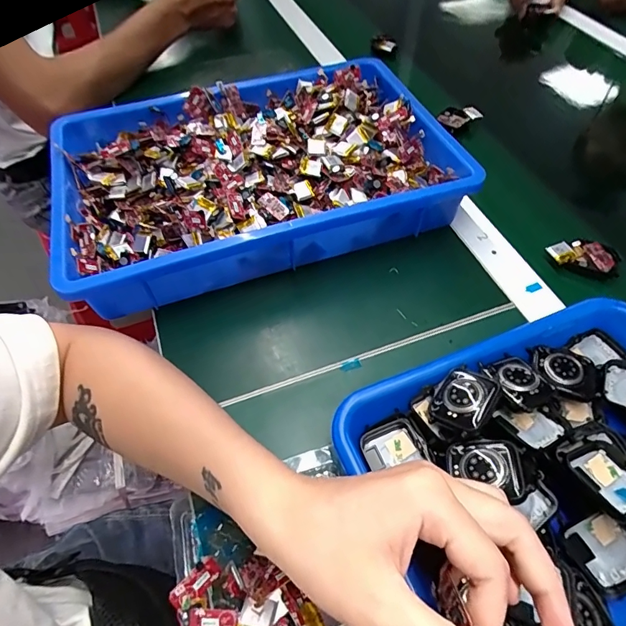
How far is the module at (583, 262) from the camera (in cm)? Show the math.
Endpoints: (545, 248), (618, 266)
True size ≈ 7.0 cm
Apparent size = sqrt((618 - 545)^2 + (266 - 248)^2) = 75 px
Focal length ≈ 430 px
Distance = focal length * true size / apparent size = 430 * 7.0 / 75 = 40.1 cm
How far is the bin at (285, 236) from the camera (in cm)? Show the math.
Endpoints: (48, 265), (485, 171)
True size ≈ 45.2 cm
Apparent size = sqrt((485 - 48)^2 + (265 - 171)^2) = 447 px
Distance = focal length * true size / apparent size = 430 * 45.2 / 447 = 43.5 cm
